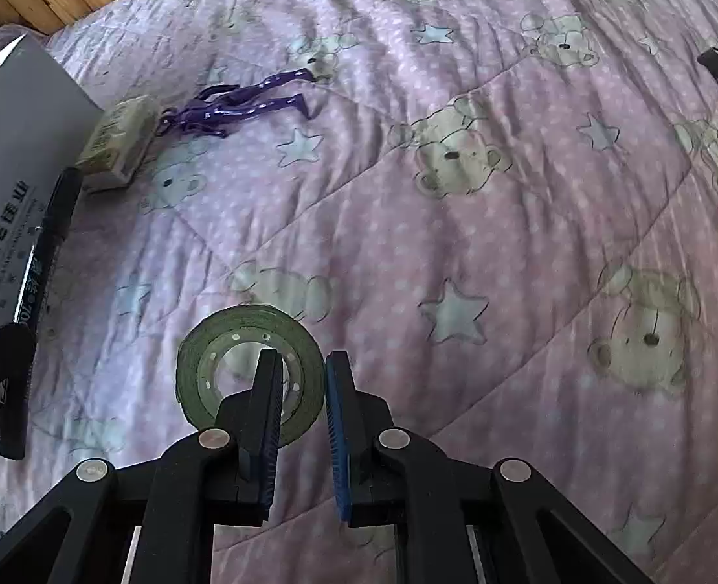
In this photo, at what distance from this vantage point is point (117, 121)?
0.763 ft

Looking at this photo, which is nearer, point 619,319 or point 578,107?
point 619,319

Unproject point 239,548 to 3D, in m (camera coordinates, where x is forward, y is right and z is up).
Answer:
(0.140, -0.046, -0.112)

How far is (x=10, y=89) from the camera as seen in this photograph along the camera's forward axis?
177 mm

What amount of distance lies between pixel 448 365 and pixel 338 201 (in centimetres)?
9.3

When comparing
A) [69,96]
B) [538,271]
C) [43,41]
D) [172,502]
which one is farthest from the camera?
[43,41]

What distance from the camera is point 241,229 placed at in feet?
0.650

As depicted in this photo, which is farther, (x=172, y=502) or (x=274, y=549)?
(x=274, y=549)

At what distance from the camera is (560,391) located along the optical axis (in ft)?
0.451

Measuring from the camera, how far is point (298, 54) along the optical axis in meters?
0.243

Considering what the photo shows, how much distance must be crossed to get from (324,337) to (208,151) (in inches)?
5.76

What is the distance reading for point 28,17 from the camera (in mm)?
449

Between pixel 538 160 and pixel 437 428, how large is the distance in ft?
0.427

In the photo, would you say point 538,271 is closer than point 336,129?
Yes

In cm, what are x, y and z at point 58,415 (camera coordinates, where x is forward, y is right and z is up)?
(18.2, -17.7, -8.1)

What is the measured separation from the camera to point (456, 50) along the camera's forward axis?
21.1 centimetres

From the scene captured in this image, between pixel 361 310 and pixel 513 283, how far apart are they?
0.065 m

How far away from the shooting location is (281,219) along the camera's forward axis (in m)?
0.194

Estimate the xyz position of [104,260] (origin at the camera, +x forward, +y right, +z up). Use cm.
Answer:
(21.6, -16.1, 1.7)

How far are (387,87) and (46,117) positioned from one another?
0.259 metres

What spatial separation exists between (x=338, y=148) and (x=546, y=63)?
0.461 feet

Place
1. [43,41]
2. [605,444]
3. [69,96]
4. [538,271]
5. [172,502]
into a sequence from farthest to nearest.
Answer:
[43,41], [69,96], [538,271], [605,444], [172,502]

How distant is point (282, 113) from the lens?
223mm
